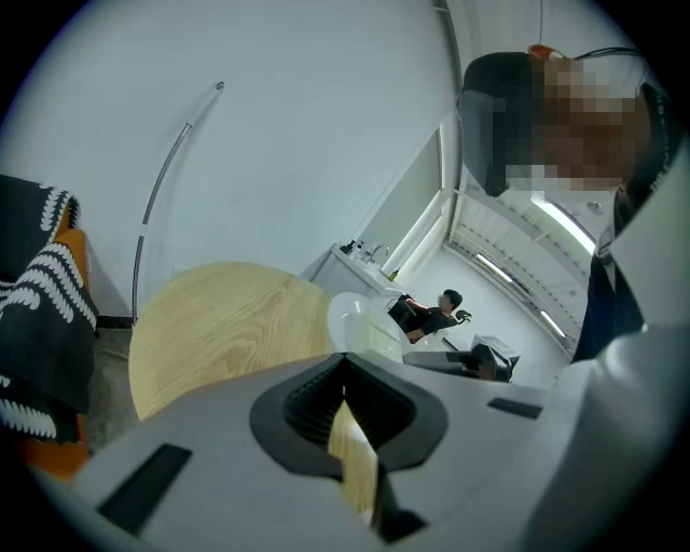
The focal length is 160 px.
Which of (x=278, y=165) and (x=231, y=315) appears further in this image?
(x=278, y=165)

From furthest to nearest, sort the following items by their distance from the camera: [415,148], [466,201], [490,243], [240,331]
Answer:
[490,243]
[466,201]
[415,148]
[240,331]

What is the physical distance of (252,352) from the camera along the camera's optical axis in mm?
219

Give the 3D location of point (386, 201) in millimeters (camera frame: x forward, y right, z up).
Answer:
(1317, 356, 656)

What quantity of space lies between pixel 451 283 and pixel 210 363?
177.57 inches

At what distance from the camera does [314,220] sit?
2.768 ft

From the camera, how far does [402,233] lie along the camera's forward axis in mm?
2026

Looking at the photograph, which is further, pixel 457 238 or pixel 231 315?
pixel 457 238

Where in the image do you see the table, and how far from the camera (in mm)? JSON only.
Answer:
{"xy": [226, 323], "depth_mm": 228}

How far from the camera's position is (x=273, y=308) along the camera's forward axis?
331 millimetres

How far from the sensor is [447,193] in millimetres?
1982

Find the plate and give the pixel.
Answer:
(362, 323)

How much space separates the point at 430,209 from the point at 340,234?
1.786m

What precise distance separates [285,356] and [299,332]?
0.073m

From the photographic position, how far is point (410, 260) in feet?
9.942

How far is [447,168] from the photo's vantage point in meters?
1.566

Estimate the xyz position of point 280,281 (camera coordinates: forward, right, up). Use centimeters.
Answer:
(43.8, -18.0, -1.5)

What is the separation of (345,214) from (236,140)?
0.691 metres

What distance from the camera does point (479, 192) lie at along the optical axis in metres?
1.803
